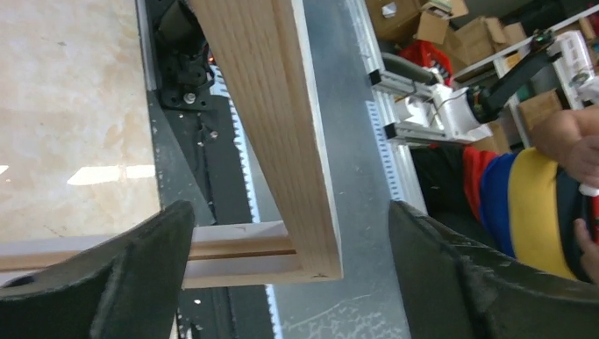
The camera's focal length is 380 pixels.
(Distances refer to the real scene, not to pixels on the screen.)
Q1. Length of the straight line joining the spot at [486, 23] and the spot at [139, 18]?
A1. 265.8 centimeters.

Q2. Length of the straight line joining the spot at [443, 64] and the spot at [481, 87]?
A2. 149.6 centimeters.

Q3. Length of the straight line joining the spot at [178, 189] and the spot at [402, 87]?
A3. 62.5 centimeters.

